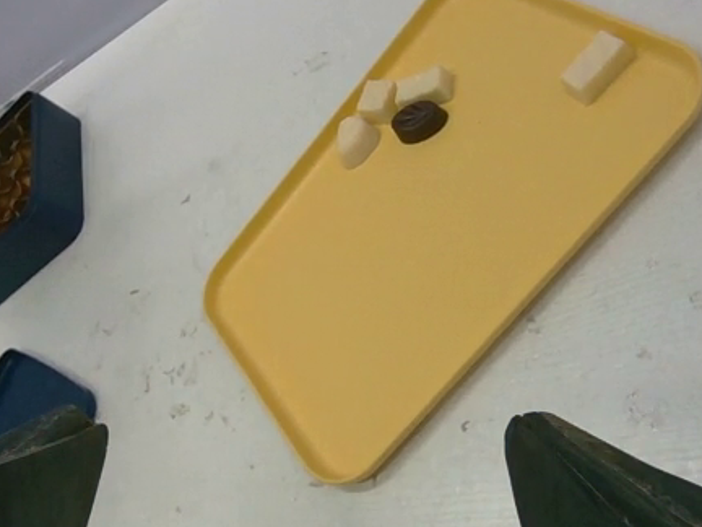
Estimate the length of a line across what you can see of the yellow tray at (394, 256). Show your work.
Real size ≈ 30.8 cm
Opposite edges: (260, 394), (602, 13)
Size in the image = sqrt((602 - 260)^2 + (394 - 13)^2) = 512 px
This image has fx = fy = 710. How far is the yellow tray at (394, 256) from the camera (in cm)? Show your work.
Distance = focal length * real size / size in the image = 710 * 30.8 / 512 = 42.7 cm
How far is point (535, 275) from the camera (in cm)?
37.8
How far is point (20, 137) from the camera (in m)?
0.776
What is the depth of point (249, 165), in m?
0.570
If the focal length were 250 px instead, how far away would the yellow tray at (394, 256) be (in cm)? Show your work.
Distance = focal length * real size / size in the image = 250 * 30.8 / 512 = 15.0 cm
